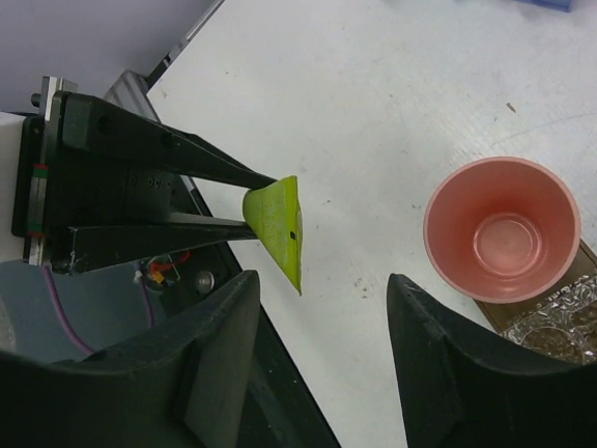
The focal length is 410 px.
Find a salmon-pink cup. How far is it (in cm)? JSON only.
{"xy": [503, 218], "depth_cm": 35.9}
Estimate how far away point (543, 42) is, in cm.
38.2
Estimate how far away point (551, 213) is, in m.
0.275
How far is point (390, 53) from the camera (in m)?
0.451
